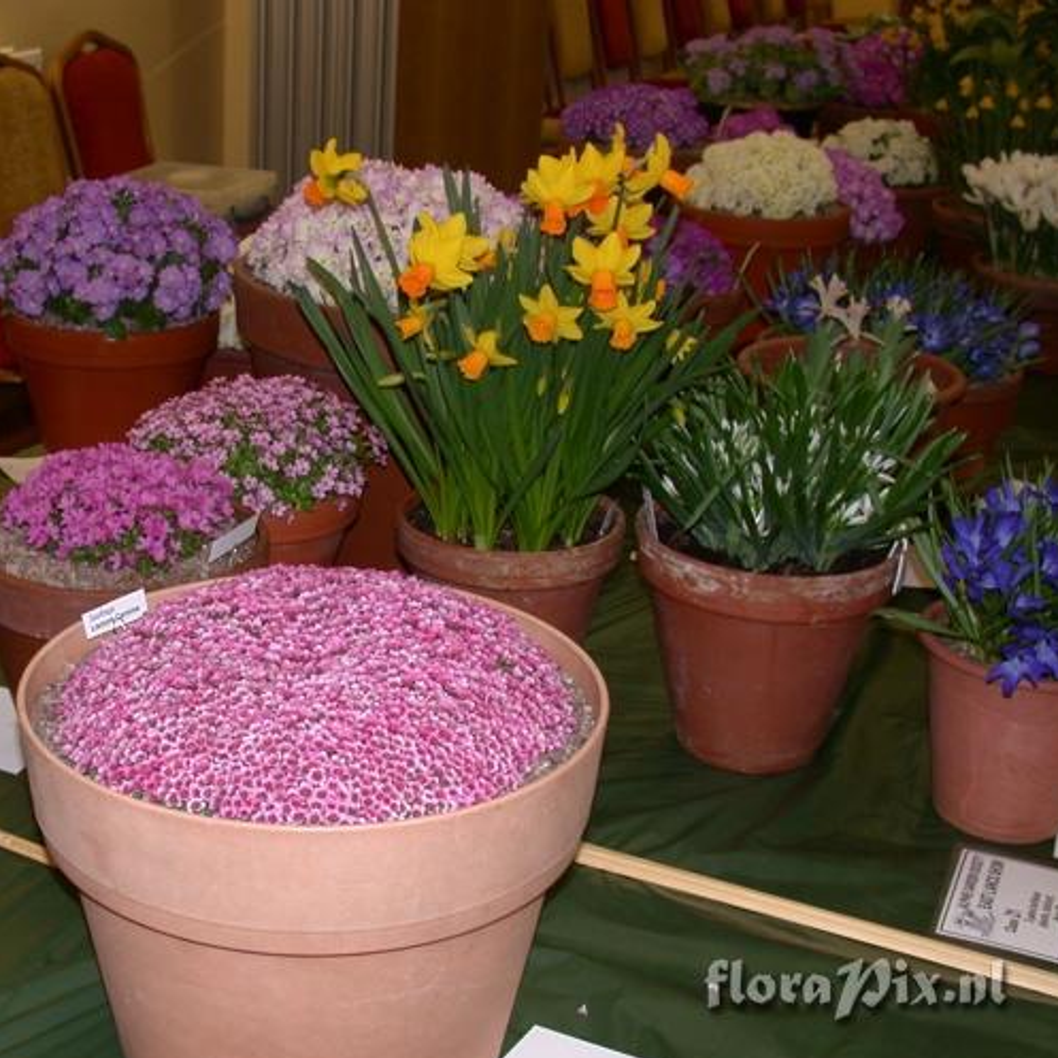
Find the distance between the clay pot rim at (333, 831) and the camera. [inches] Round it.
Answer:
48
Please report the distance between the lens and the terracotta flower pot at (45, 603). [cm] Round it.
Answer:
164
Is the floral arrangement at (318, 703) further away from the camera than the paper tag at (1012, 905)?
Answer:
no
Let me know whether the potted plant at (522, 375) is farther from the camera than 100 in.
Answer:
no
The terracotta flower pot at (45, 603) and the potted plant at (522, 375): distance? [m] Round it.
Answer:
0.35
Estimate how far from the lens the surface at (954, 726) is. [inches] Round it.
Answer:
66
